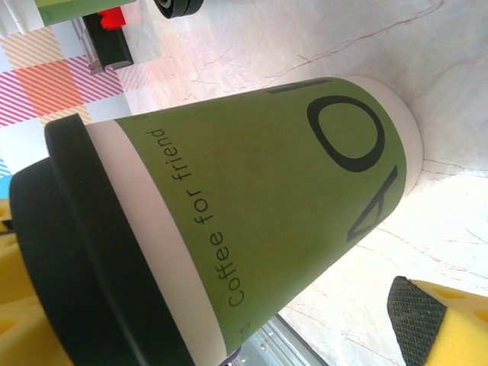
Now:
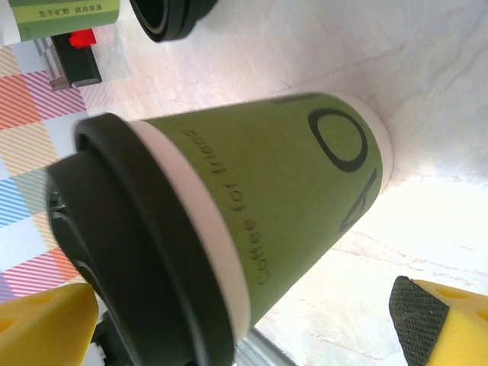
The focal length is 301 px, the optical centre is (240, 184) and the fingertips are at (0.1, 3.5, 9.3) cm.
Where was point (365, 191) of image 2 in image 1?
[382, 192]
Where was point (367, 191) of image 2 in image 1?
[384, 192]
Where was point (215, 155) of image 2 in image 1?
[181, 158]
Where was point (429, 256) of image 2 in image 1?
[469, 265]
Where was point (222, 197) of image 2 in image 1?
[182, 207]
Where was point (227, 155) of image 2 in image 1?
[196, 157]
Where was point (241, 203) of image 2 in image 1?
[205, 214]
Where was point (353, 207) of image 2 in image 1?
[365, 211]
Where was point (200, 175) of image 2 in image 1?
[158, 182]
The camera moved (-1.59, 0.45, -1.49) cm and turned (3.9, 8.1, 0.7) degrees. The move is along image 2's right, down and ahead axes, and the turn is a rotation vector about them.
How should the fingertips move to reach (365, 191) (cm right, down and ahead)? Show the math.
Same point in image 1: (382, 192)
Lens distortion: small
Corrected for the turn = (382, 192) rotated by (-3.9, -8.1, -0.7) degrees = (334, 210)
Disparity in x = 334 - 365 = -31 px
Pixels from centre = 334 - 240 = 94 px
Depth = (focal length · move right - pixels from centre · move ahead) / disparity = (301 · (-1.59) - 94 · (-1.49)) / (-31) = (-478.59 - (-140.06)) / (-31) = -338.53 / (-31) = 10.9 cm
Right of the camera = (x - centre x) · depth / focal length = (365 - 240) · 10.9 / 301 = 4.5 cm
Down from the camera = (y - centre y) · depth / focal length = (191 - 184) · 10.9 / 301 = 0.3 cm
From the fingertips = (right, down, depth) - fingertips = (4.5, 0.3, 10.9) - (0.1, 3.5, 9.3) = (4.4, -3.2, 1.6) cm
Would closing now pinch that exact spot? no
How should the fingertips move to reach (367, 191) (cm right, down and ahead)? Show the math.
Same point in image 1: (384, 192)
Lens distortion: small
Corrected for the turn = (384, 192) rotated by (-3.9, -8.1, -0.7) degrees = (335, 210)
Disparity in x = 335 - 367 = -32 px
Pixels from centre = 335 - 240 = 95 px
Depth = (focal length · move right - pixels from centre · move ahead) / disparity = (301 · (-1.59) - 95 · (-1.49)) / (-32) = (-478.59 - (-141.55)) / (-32) = -337.04 / (-32) = 10.5 cm
Right of the camera = (x - centre x) · depth / focal length = (367 - 240) · 10.5 / 301 = 4.4 cm
Down from the camera = (y - centre y) · depth / focal length = (191 - 184) · 10.5 / 301 = 0.2 cm
From the fingertips = (right, down, depth) - fingertips = (4.4, 0.2, 10.5) - (0.1, 3.5, 9.3) = (4.3, -3.3, 1.2) cm
Would closing now pinch that exact spot? no
